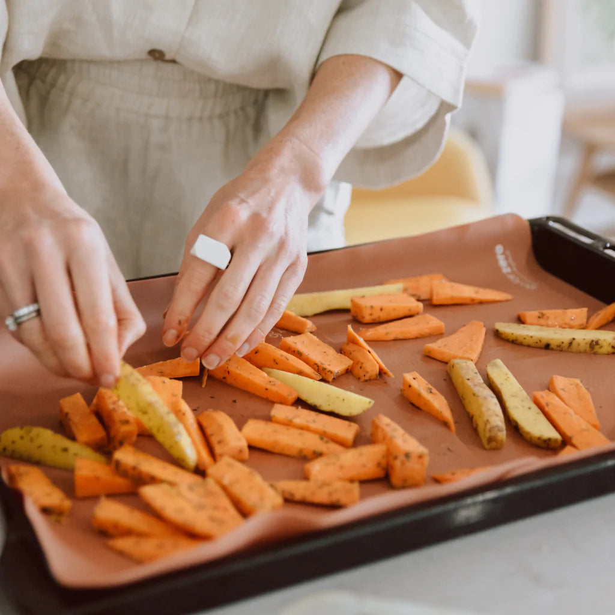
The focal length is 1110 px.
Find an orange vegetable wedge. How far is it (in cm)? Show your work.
Location: (253, 381)
Edges: (210, 369), (296, 398)
Apparent span = sqrt((296 - 210)**2 + (398 - 369)**2) = 91 px
Actual span ~ 6.2 cm
Distance from the camera = focal length * actual span / apparent span = 1110 * 6.2 / 91 = 75.6 cm
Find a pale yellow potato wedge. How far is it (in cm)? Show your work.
Location: (336, 298)
Edges: (286, 308), (402, 286)
Apparent span = sqrt((402 - 286)**2 + (308 - 286)**2) = 118 px
Actual span ~ 9.2 cm
Distance from the camera = focal length * actual span / apparent span = 1110 * 9.2 / 118 = 86.5 cm
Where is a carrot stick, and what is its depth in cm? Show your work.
Location: (287, 439)
Edges: (241, 430), (343, 450)
Apparent span = sqrt((343 - 241)**2 + (450 - 430)**2) = 104 px
Actual span ~ 6.5 cm
Distance from the camera = focal length * actual span / apparent span = 1110 * 6.5 / 104 = 69.4 cm
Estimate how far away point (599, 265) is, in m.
0.89
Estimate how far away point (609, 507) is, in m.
0.66
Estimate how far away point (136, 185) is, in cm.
90.5
